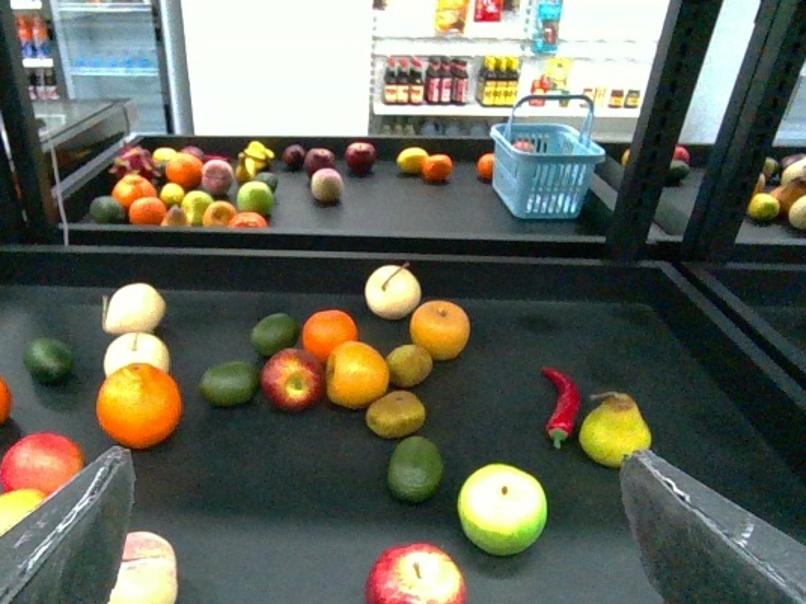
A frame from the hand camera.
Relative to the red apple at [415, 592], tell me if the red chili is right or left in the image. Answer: right
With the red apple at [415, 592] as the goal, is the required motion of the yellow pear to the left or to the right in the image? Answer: left
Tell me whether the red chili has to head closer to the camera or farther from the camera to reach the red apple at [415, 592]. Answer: closer
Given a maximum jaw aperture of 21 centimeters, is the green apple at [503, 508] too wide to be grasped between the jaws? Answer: no
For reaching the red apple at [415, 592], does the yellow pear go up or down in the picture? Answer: down
